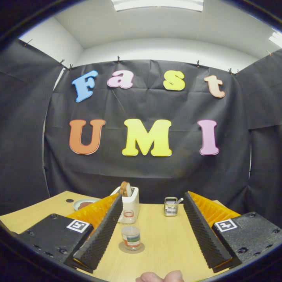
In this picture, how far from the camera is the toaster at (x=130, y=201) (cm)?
51.7 cm.

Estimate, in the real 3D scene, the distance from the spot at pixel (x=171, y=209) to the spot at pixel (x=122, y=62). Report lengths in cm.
150.7 cm.

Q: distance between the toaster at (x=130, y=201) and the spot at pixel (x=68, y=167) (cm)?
71.8 cm.

